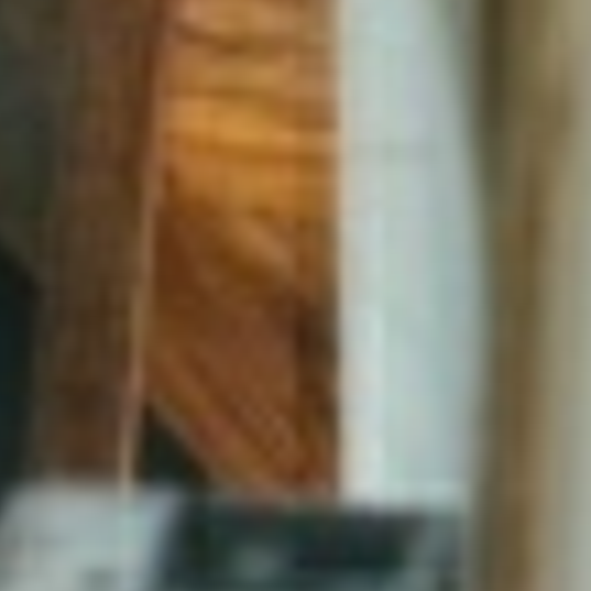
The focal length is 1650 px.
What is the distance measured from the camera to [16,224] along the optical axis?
379 millimetres

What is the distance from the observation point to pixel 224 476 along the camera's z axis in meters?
0.38

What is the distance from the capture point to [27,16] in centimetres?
38.9

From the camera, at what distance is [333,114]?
0.33 m

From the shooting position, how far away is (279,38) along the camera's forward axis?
307mm

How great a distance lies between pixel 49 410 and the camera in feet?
0.69

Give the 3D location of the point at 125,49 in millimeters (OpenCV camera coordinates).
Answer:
(-22, -32, 222)

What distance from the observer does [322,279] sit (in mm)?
379

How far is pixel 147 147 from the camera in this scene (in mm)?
220

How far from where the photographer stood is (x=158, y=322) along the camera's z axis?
378mm

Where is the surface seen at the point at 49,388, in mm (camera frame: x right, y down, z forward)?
(-30, 12, 211)

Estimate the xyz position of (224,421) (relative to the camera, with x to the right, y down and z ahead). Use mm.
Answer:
(-16, 28, 376)
